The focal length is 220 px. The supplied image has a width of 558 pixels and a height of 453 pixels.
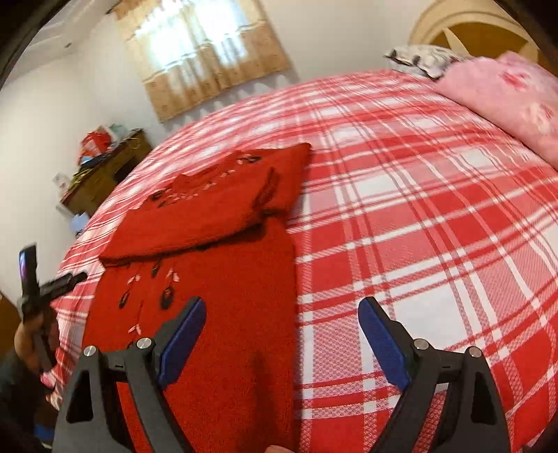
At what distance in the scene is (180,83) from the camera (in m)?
1.55

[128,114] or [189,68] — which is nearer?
[189,68]

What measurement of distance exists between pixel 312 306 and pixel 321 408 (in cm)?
7.3

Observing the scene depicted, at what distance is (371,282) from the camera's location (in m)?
0.14

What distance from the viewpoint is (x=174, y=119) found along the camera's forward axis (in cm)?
189.6

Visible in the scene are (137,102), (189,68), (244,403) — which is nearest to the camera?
(244,403)

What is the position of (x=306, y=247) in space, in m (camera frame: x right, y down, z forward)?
(0.023, 0.006, 0.189)

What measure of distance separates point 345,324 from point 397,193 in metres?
0.15

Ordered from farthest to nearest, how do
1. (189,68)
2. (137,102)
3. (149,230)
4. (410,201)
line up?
1. (137,102)
2. (189,68)
3. (149,230)
4. (410,201)

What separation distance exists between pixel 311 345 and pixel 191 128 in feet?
4.05

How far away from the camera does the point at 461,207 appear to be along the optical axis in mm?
144

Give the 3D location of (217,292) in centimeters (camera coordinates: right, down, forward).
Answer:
(-5.7, 4.6, 18.3)

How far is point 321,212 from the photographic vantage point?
21.6 centimetres

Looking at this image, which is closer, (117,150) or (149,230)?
(149,230)

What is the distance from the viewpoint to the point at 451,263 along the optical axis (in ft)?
0.39

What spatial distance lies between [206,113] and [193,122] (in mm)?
938

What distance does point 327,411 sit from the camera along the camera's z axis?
0.09 meters

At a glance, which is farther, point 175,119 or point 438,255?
point 175,119

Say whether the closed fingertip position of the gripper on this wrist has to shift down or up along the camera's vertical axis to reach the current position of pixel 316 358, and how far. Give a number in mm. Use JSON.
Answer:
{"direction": "down", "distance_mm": 37}

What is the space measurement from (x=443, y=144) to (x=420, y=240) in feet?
0.68

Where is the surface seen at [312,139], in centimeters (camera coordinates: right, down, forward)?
(5.6, -18.0, 34.9)

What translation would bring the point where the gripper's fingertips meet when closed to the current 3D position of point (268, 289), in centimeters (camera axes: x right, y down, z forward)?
(-1.0, 0.2, 3.7)

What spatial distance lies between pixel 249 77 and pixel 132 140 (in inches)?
56.51

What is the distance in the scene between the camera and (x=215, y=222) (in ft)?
0.78

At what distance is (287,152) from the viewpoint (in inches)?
11.81

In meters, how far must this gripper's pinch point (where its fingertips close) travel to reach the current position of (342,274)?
0.05

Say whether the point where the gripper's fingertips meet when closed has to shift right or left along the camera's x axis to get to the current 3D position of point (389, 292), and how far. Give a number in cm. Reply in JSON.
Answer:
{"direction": "right", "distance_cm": 7.2}
